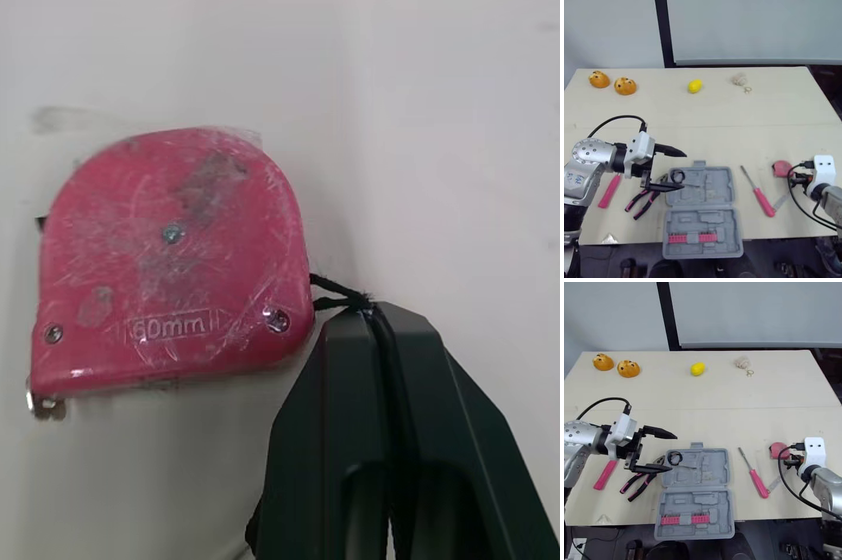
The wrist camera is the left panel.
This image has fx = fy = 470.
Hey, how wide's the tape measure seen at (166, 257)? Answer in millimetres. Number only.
52
